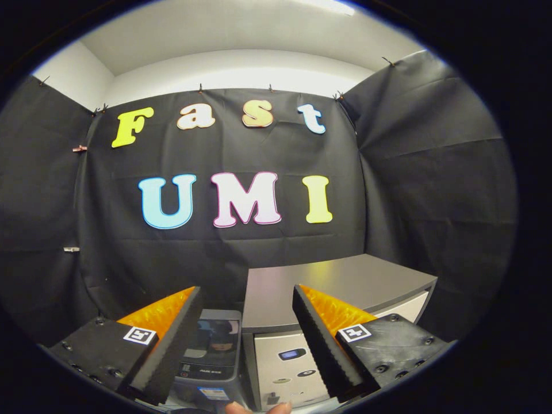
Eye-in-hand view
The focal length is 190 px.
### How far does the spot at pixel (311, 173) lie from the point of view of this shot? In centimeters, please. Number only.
106.0

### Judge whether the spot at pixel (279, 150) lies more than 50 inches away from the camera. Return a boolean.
False

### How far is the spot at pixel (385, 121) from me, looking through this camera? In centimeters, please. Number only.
82.2

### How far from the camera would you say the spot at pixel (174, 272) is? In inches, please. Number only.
31.6

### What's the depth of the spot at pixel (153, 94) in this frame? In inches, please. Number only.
35.5

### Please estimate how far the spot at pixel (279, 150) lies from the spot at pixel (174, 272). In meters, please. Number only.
0.954

